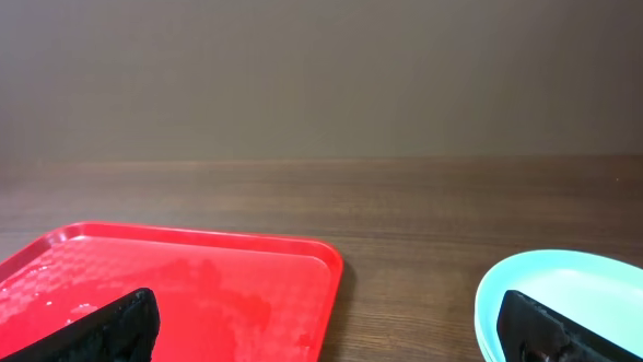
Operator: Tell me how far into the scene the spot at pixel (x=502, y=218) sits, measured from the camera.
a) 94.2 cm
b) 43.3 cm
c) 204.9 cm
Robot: b
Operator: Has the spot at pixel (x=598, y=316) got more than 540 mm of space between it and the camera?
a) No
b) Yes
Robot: a
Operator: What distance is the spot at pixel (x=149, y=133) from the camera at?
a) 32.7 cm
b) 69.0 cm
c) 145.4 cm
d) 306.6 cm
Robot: b
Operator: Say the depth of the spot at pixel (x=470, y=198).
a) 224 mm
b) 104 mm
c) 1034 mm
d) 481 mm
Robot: d
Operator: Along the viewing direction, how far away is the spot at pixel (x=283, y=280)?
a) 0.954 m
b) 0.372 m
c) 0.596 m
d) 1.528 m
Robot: b
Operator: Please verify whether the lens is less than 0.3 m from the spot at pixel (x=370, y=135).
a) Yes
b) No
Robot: b
